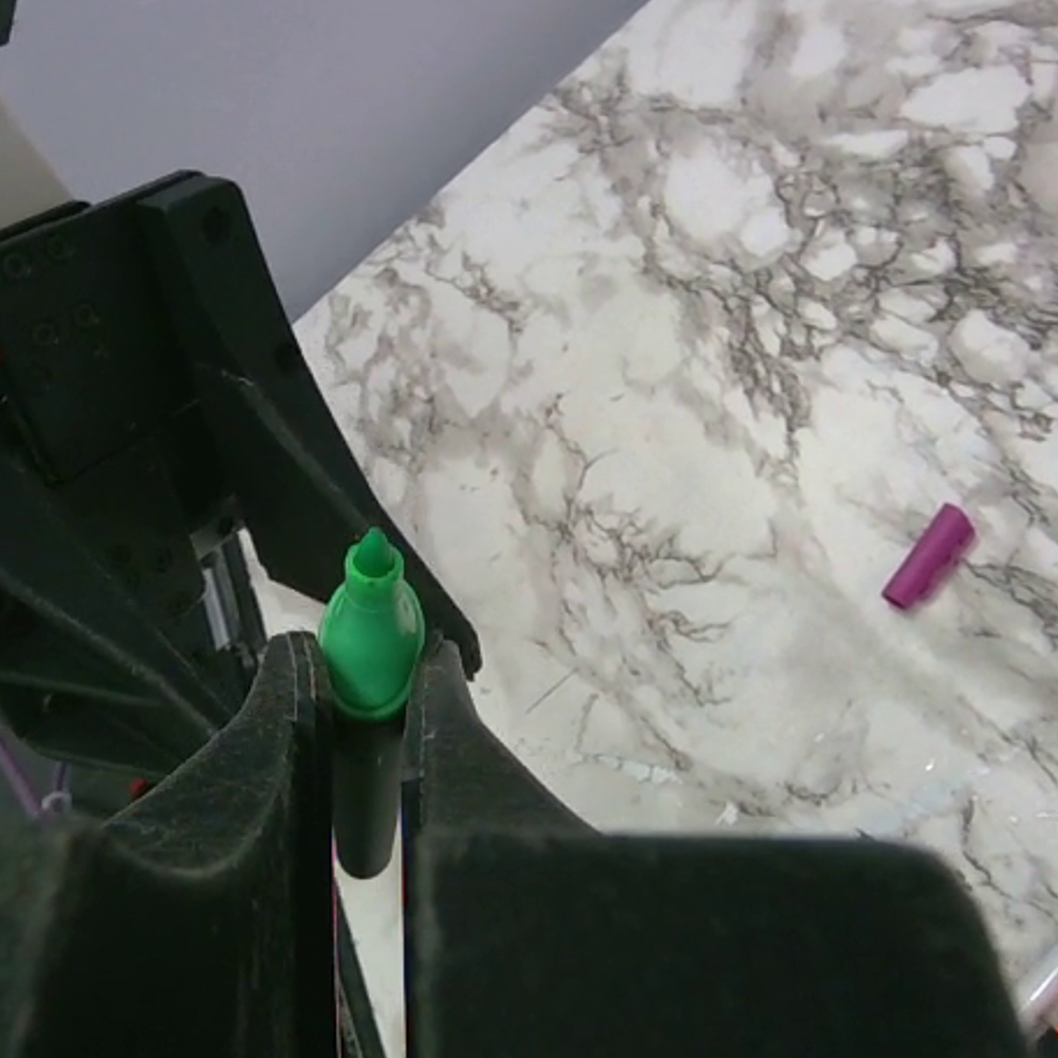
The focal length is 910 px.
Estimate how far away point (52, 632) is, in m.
0.193
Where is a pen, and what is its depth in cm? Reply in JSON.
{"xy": [1033, 1003], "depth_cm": 3.0}
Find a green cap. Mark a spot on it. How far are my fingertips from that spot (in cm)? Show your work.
Where the fingertips would meet: at (377, 659), depth ~ 14.9 cm
Green cap: at (372, 636), depth ~ 12.9 cm
Forward = object depth - fingertip depth = 12.9 - 14.9 = -2.0 cm
Right of the fingertips ~ 0.0 cm
Down from the fingertips ~ -0.6 cm
Total distance = sqrt(forward**2 + right**2 + down**2) = sqrt((-2.0)**2 + 0.0**2 + (-0.6)**2) = 2.1 cm
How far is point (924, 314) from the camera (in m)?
0.387
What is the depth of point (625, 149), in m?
0.556
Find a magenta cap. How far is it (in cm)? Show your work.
Position in the image: (940, 546)
Edges: (897, 607), (965, 513)
Span in pixels = sqrt((965 - 897)**2 + (607 - 513)**2) = 116 px
Physical span ~ 4.2 cm
Distance = focal length * physical span / span in pixels = 910 * 4.2 / 116 = 32.9 cm
